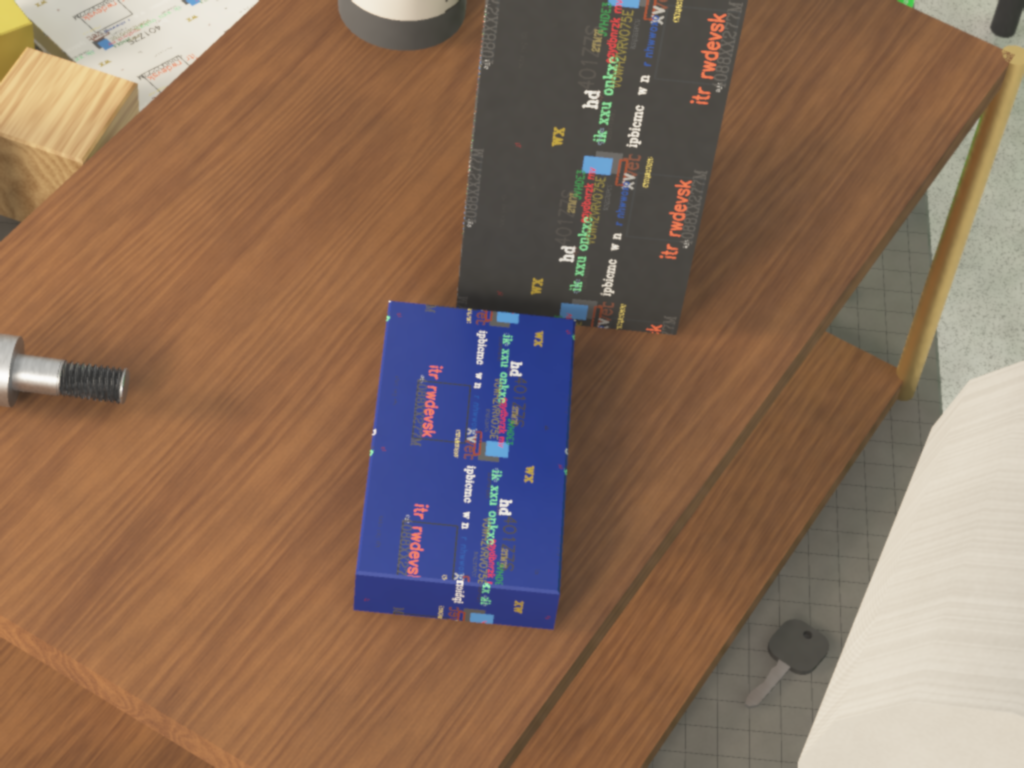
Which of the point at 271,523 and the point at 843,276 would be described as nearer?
the point at 271,523

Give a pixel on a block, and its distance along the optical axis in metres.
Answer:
(54, 125), 1.064 metres

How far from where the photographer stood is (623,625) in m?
0.975

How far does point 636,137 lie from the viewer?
748mm

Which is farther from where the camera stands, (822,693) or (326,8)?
(822,693)

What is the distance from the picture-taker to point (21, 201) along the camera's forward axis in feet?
3.568

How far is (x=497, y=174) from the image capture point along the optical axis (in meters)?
0.764

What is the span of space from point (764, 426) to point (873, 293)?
11.0 cm

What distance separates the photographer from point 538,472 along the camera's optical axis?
29.64 inches

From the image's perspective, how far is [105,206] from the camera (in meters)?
0.835

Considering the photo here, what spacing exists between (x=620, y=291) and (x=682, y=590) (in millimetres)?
220

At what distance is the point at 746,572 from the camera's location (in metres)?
0.997

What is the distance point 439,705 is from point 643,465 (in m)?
0.113

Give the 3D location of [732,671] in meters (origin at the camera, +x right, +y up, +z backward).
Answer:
(0.089, -0.116, -0.981)

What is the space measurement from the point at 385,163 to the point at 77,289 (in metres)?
0.120

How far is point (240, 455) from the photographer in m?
0.773

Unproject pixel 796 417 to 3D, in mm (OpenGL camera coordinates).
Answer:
(123, -14, -1050)

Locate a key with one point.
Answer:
[790, 656]
